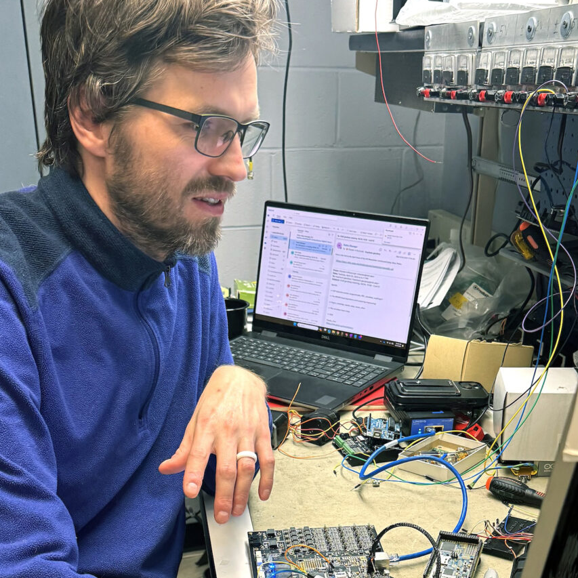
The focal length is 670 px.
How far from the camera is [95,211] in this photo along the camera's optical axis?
0.88m

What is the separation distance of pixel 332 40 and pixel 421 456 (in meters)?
1.44

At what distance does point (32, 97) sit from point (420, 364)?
129 centimetres

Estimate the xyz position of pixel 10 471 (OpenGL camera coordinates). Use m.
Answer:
(-0.29, -0.19, -0.69)

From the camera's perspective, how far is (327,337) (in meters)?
1.55

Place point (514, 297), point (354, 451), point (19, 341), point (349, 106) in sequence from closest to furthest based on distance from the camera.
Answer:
point (19, 341), point (354, 451), point (514, 297), point (349, 106)

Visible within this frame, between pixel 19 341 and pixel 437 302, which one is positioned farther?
pixel 437 302

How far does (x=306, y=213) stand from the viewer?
5.12ft

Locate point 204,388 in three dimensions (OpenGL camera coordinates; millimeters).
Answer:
(-131, -156, -1034)

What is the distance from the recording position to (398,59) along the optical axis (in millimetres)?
1598

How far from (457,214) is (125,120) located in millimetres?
1435

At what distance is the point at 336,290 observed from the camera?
1524 mm

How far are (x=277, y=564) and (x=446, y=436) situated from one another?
1.40 ft

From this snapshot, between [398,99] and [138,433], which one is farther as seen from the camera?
[398,99]

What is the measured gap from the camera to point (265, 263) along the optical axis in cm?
161

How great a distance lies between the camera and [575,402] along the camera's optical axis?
34 cm

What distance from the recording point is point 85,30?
905mm

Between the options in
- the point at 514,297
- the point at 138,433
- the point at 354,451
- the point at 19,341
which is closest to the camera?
the point at 19,341

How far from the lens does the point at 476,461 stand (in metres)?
1.11

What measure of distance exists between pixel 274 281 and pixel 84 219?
0.77 m

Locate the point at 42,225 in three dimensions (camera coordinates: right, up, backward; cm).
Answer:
(-32, 8, -86)

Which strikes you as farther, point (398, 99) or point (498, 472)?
point (398, 99)

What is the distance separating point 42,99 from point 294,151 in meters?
0.76
